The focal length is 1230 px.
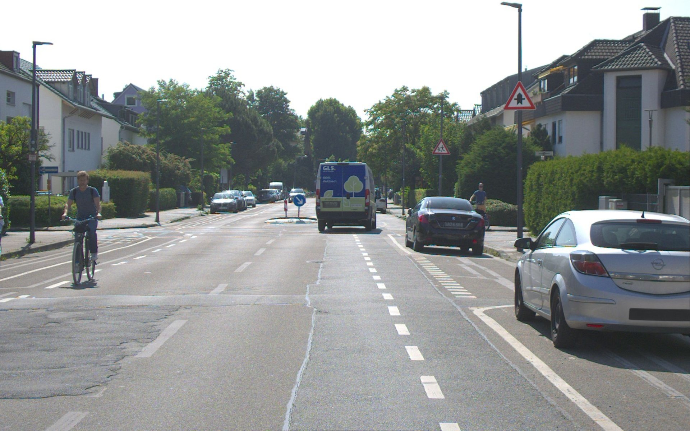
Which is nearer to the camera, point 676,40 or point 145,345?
point 145,345

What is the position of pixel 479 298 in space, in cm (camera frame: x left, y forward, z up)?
(-191, 1718, -121)

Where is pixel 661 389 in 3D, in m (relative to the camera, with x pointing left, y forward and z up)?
(-2.55, 9.85, -1.41)

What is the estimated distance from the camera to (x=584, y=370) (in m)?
10.7

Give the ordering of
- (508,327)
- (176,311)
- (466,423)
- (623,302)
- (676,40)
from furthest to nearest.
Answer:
(676,40), (176,311), (508,327), (623,302), (466,423)

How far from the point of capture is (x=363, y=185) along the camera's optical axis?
45210 mm

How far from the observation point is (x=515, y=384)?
9682 millimetres

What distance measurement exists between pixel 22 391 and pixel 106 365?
137cm

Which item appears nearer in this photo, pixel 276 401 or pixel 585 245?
pixel 276 401

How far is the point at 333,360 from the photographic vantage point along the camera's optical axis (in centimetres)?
1095

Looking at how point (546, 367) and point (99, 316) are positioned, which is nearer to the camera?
point (546, 367)

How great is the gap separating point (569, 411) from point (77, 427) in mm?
3418

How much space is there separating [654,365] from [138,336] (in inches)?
199

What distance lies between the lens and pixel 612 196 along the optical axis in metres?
31.6

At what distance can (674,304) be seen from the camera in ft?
37.9

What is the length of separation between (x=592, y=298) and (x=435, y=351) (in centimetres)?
156

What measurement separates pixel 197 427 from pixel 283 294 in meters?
9.31

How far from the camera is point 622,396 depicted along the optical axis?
9.41 m

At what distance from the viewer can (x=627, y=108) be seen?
61.9 m

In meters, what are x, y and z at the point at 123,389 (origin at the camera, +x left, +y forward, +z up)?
(1.64, 9.22, -1.33)

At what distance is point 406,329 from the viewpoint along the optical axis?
13282 millimetres

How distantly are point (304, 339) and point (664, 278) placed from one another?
140 inches

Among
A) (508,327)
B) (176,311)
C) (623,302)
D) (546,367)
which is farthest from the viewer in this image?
(176,311)
